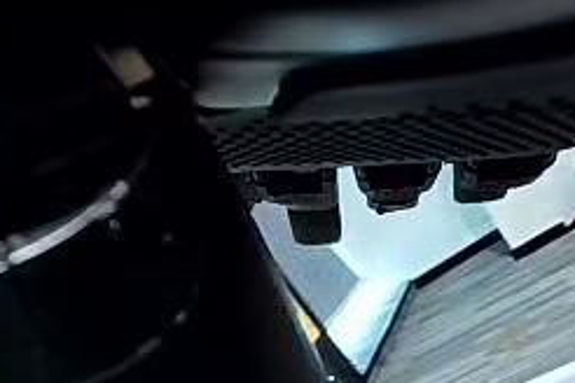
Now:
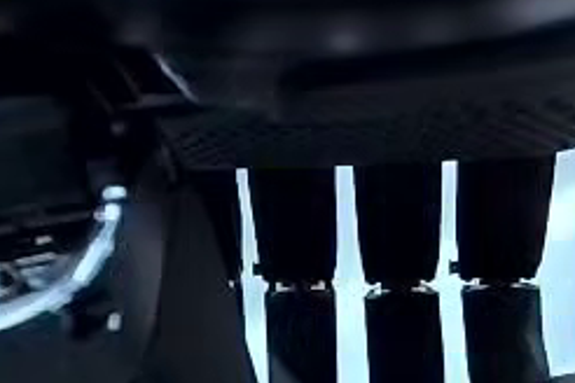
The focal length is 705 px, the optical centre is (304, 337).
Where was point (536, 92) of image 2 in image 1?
on the gripper
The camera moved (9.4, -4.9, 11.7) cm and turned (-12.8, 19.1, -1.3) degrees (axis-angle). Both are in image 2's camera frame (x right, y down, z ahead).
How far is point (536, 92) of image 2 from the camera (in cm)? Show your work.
Match in image 1: it moves with the camera, so can't triangulate
Depth by eye ≈ 6.5 cm
